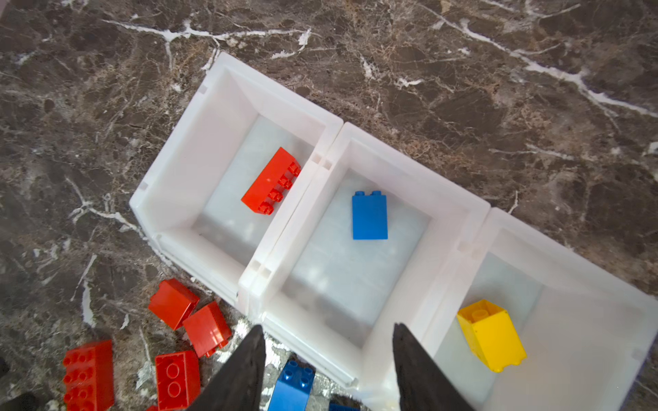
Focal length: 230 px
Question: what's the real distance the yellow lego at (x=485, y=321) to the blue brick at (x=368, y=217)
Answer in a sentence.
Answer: Going straight from the yellow lego at (x=485, y=321) to the blue brick at (x=368, y=217) covers 5.0 inches.

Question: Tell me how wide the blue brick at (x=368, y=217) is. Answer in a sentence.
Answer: Edge to edge, the blue brick at (x=368, y=217) spans 1.2 inches.

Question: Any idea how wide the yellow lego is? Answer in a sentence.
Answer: To grasp the yellow lego, the gripper must open about 1.5 inches.

